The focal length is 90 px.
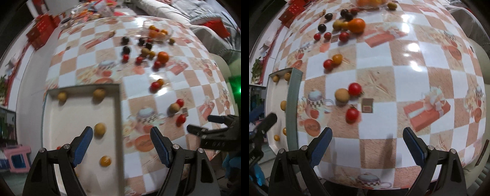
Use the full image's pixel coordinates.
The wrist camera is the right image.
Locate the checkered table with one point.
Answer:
[377, 78]

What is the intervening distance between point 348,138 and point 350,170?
0.251 feet

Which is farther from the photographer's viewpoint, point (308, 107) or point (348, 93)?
point (308, 107)

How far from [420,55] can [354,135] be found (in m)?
0.20

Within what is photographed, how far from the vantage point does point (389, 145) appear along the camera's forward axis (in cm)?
14.9

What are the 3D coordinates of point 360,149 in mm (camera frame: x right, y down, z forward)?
(-12, 87, 156)

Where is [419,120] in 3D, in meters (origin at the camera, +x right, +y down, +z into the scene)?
(0.091, 0.031, 0.142)

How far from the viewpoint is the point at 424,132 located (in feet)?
0.46

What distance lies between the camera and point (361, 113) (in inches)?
6.26

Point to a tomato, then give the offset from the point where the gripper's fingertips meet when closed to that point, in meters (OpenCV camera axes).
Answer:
[352,115], offset (-0.025, -0.017, 0.016)

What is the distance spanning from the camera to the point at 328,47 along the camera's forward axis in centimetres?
17.6

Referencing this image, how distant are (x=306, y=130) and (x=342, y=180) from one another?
0.472 ft

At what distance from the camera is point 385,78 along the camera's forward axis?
6.02 inches

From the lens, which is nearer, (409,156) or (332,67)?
(409,156)

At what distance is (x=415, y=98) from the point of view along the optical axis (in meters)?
0.14

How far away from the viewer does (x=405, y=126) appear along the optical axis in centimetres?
14.6

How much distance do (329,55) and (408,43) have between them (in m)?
0.17

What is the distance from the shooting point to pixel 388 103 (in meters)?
0.15
